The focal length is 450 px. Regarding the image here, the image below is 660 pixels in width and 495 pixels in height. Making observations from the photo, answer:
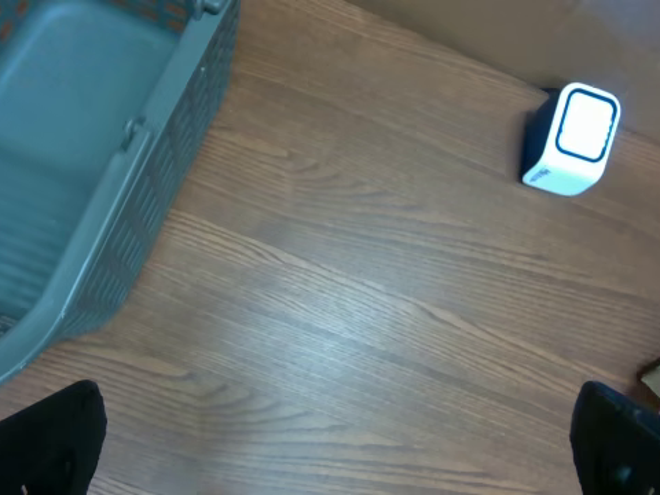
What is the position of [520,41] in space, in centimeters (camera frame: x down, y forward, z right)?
(-28.0, 60.4, 25.9)

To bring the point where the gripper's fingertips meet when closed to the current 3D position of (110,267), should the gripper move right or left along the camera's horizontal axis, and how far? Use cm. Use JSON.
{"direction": "left", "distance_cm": 15.2}

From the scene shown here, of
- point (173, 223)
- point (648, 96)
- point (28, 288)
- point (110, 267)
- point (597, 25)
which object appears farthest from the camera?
point (648, 96)

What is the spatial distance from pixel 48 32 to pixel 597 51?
26.68 inches

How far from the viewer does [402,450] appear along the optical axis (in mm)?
504

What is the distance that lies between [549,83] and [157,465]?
70.9cm

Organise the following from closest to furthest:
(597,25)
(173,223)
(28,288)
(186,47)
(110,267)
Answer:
1. (186,47)
2. (110,267)
3. (28,288)
4. (173,223)
5. (597,25)

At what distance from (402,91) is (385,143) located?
3.36 inches

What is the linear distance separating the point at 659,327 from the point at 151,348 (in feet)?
2.167

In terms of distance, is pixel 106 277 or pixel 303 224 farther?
pixel 303 224

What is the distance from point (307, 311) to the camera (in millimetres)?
518

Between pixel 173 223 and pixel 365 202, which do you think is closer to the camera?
pixel 173 223

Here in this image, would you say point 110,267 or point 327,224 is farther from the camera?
point 327,224

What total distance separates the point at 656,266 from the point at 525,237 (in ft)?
0.694

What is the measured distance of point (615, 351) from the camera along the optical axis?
23.20 inches

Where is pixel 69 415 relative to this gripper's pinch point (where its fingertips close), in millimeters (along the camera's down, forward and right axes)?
(-2, -12, -48)

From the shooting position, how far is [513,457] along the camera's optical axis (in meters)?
0.528

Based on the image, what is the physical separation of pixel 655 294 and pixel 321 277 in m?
0.479

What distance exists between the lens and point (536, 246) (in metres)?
0.602

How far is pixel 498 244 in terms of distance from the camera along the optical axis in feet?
1.937

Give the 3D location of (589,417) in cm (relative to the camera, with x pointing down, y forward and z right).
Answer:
(3.2, 8.3, 4.9)

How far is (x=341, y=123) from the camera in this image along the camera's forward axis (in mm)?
584

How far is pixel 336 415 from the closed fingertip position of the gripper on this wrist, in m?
0.431

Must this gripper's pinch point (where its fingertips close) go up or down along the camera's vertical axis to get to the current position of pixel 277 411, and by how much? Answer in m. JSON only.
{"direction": "down", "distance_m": 0.145}

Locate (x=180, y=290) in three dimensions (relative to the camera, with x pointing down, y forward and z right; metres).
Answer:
(0.048, 0.495, -0.165)

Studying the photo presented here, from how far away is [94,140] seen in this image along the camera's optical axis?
0.492 m

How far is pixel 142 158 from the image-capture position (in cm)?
24.1
